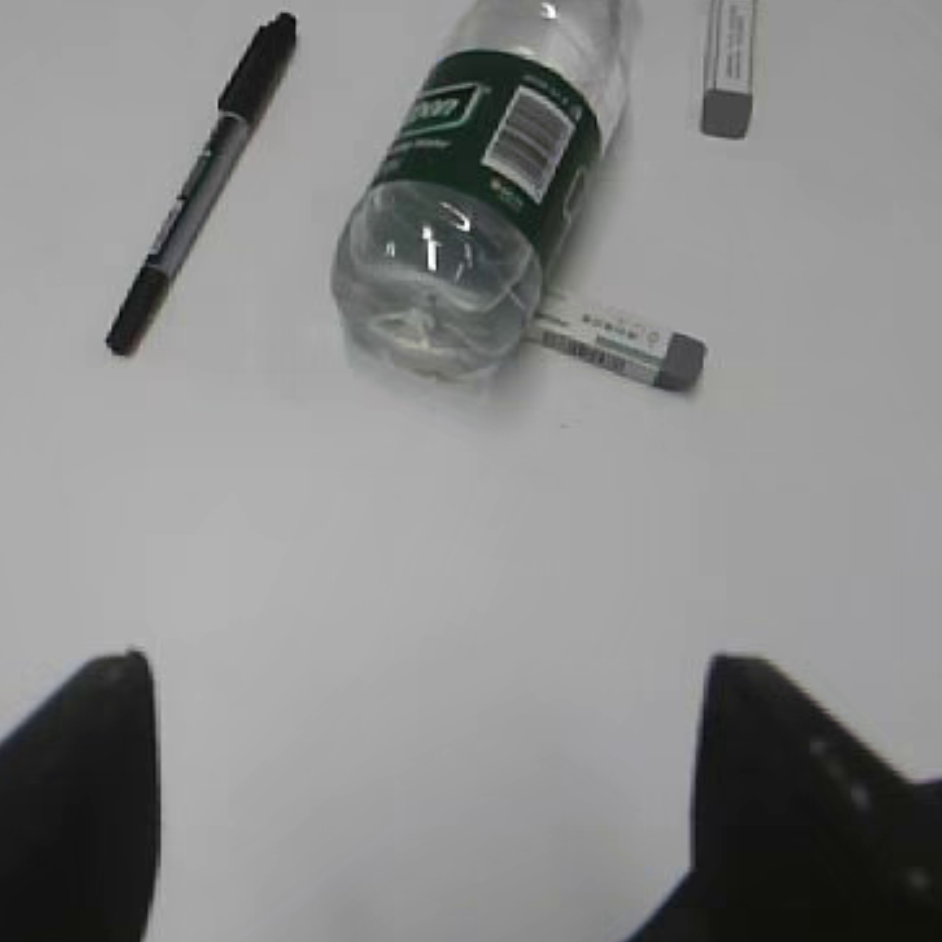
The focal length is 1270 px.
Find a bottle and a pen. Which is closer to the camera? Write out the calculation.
Bottle: at (491, 193), depth ≈ 34.6 cm
Pen: at (203, 177), depth ≈ 40.6 cm
Comparison: 34.6 < 40.6
Closer: bottle
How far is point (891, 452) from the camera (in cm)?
37.3
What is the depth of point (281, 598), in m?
0.347
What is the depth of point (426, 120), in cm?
36.3
